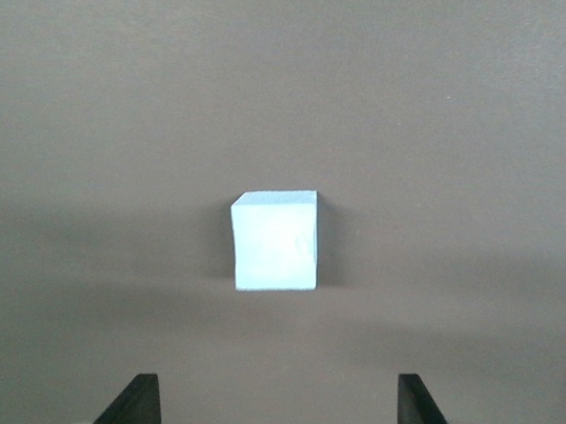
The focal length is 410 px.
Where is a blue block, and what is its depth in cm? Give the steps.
Position in the image: (275, 241)
Edge pixels: (234, 241), (317, 240)
Size in pixels = √((317 − 234)² + (241 − 240)²) = 83 px
Physical size ≈ 5.8 cm
Distance = focal length × physical size / size in pixels = 410 × 5.8 / 83 = 28.7 cm
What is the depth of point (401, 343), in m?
0.369
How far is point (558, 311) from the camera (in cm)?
35.4
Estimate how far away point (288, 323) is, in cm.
36.7
